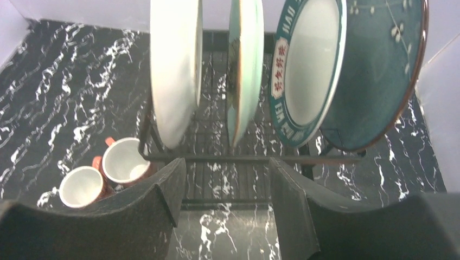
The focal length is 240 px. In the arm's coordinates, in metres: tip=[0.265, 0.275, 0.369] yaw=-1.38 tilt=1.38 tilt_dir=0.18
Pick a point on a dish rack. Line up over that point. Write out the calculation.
Dish rack: pixel (227, 171)
Where the gripper would land: (219, 228)
Gap right in the image ≈ 0.016 m
Gap up in the image ≈ 0.115 m
Image right, in the arm's axes = (cos(yaw), sin(yaw)) = (cos(-1.38), sin(-1.38)) = (0.190, -0.982)
Image up, in the arm's axes = (-sin(yaw), cos(yaw)) = (0.982, 0.190)
Move = gap right * image right + gap up * image up = 0.016 * (0.190, -0.982) + 0.115 * (0.982, 0.190) = (0.116, 0.006) m
Goal = tip + move = (0.265, 0.275) + (0.116, 0.006) = (0.381, 0.281) m
Length of the move = sqrt(0.116^2 + 0.006^2) = 0.116 m
Lined up before the move (within 0.02 m)? 0.116 >= 0.02, so no
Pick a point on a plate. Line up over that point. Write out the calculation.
Plate: pixel (310, 36)
Where the gripper would land: (219, 228)
Gap right in the image ≈ 0.104 m
Gap up in the image ≈ 0.168 m
Image right, in the arm's axes = (cos(yaw), sin(yaw)) = (cos(-1.38), sin(-1.38)) = (0.190, -0.982)
Image up, in the arm's axes = (-sin(yaw), cos(yaw)) = (0.982, 0.190)
Move = gap right * image right + gap up * image up = 0.104 * (0.190, -0.982) + 0.168 * (0.982, 0.190) = (0.185, -0.070) m
Goal = tip + move = (0.265, 0.275) + (0.185, -0.070) = (0.450, 0.205) m
Length of the move = sqrt(0.185^2 + (-0.070)^2) = 0.198 m
Lined up before the move (within 0.02 m)? 0.198 >= 0.02, so no
